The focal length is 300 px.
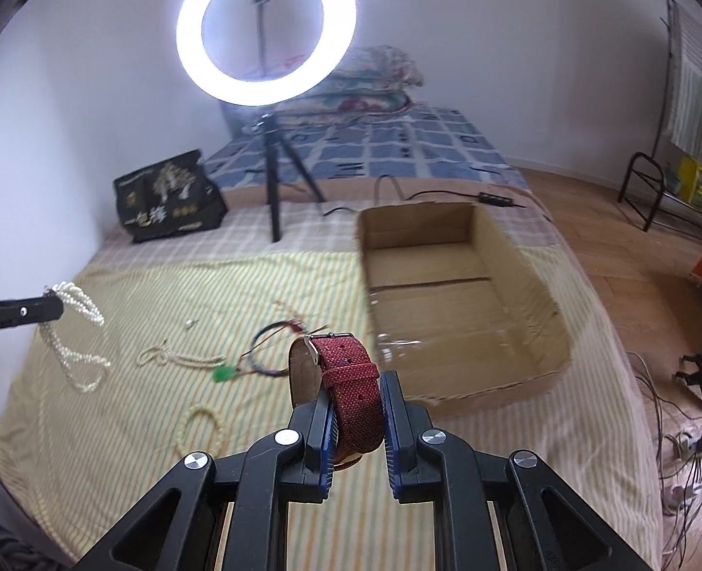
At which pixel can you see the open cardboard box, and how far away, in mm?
[462, 290], 339 mm

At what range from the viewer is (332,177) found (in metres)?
0.66

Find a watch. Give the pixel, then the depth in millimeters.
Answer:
(338, 367), 103 millimeters

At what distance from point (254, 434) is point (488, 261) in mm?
333

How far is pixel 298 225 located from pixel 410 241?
19.0cm

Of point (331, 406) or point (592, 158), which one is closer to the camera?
point (331, 406)

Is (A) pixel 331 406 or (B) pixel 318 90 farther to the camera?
(B) pixel 318 90

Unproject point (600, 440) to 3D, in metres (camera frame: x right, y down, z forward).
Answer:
(0.242, 0.146, 0.184)

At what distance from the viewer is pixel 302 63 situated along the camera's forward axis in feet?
1.04

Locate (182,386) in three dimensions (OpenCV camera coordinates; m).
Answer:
(-0.184, 0.107, 0.276)

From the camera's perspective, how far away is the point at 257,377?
0.28 metres

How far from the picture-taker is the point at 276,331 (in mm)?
322

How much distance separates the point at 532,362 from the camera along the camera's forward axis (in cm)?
25.4

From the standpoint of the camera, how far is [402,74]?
873 mm

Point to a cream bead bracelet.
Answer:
(197, 429)

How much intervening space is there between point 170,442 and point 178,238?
1.312ft

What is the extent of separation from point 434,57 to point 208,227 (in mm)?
1414

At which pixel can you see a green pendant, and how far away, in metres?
[222, 375], 0.285 metres

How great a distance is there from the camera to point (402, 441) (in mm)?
74

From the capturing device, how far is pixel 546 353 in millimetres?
236

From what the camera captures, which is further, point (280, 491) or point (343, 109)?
point (343, 109)
